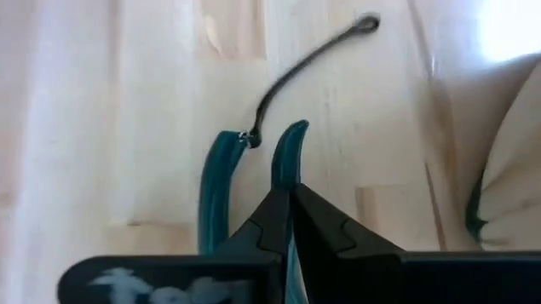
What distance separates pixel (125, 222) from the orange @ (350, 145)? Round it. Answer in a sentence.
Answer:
I don't see the orange anywhere in the frame.
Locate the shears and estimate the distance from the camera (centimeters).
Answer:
(287, 157), 15 centimeters
